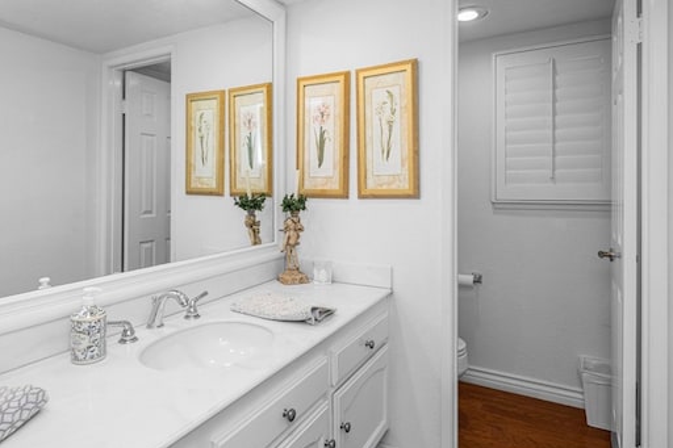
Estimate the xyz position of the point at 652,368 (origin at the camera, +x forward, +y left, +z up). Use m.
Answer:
(1.57, -1.09, -0.50)

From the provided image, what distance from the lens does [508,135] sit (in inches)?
109

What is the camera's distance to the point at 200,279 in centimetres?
164

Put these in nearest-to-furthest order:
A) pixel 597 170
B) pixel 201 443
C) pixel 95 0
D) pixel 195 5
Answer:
pixel 201 443
pixel 95 0
pixel 195 5
pixel 597 170

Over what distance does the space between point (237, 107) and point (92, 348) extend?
4.22 feet

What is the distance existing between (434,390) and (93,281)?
1.46 meters

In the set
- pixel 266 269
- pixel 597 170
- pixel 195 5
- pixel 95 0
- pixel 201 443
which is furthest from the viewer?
pixel 597 170

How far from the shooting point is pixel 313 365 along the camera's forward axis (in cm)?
130

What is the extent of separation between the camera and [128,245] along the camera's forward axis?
1.42 m

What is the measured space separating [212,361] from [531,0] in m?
2.32

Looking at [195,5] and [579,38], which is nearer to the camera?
[195,5]

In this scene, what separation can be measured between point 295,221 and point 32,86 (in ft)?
3.89

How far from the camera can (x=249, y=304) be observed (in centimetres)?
159

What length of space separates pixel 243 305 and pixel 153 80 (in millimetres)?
904

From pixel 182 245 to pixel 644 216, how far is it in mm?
1699

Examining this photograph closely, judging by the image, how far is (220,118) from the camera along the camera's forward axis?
190 cm

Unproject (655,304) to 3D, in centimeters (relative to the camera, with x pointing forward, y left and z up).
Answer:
(156, -109, -28)

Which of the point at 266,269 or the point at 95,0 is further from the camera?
the point at 266,269

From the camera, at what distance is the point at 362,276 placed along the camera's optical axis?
201 centimetres

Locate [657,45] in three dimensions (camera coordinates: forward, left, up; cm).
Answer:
(153, -109, 61)

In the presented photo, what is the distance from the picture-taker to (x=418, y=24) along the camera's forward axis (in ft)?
6.11

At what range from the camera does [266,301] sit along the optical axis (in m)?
1.61

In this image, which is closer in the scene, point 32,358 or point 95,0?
point 32,358
